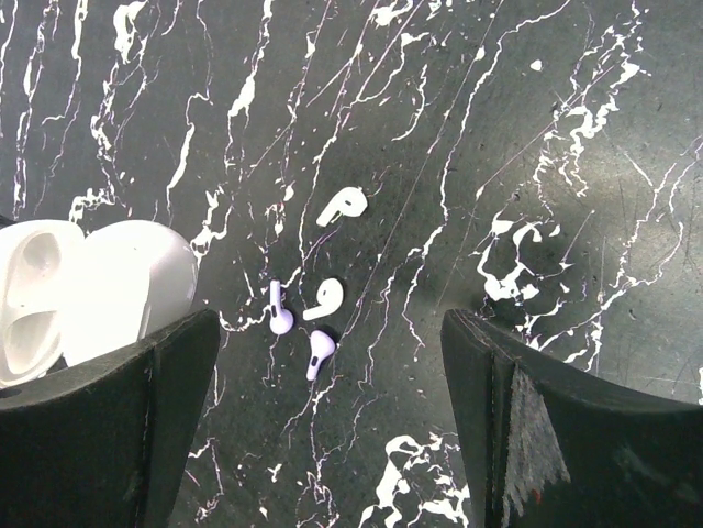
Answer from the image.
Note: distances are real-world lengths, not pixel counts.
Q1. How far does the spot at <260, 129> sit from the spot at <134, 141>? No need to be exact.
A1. approx. 0.12 meters

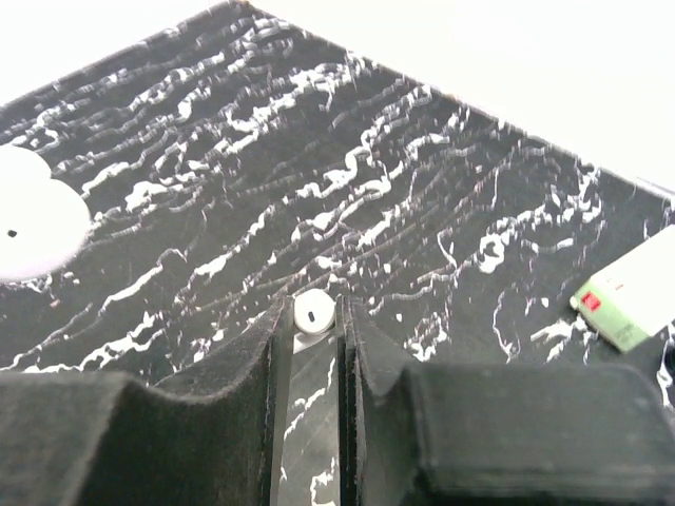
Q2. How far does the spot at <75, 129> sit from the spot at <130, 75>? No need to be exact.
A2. approx. 0.12 meters

